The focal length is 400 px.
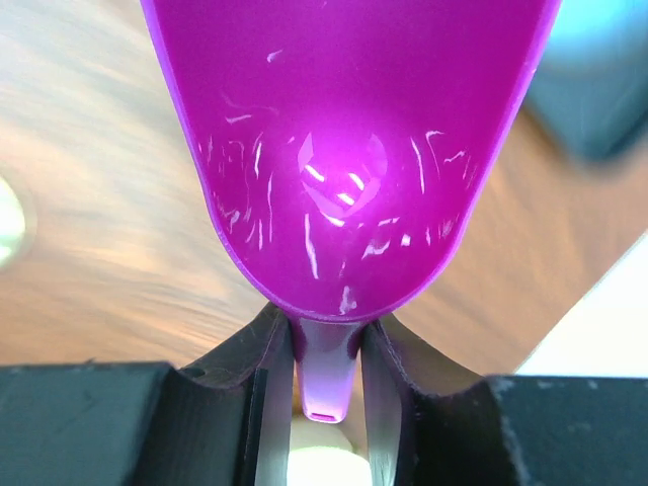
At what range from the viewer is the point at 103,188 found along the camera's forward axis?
0.817 ft

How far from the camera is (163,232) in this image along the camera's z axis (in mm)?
266

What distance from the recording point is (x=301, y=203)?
87mm

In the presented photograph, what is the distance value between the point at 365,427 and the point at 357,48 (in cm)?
35.8

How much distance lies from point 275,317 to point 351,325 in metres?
0.02

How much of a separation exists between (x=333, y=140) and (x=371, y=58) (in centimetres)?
1.7

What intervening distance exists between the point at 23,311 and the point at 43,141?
11.5 centimetres

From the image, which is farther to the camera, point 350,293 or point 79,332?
point 79,332

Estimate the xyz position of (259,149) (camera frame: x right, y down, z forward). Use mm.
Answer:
(-15, -21, 82)

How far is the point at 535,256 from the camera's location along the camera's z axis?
0.34 metres

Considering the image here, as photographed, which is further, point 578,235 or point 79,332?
point 578,235

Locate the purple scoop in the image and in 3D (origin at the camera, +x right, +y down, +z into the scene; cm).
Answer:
(344, 152), at (0.3, -2.0, 8.1)

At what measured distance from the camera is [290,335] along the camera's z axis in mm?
111

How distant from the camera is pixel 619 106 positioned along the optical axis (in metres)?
0.31

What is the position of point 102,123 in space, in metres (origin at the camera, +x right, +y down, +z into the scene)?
(-0.138, -0.076, 0.237)

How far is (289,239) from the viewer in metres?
0.09

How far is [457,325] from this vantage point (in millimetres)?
350

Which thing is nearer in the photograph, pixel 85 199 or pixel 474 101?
pixel 474 101
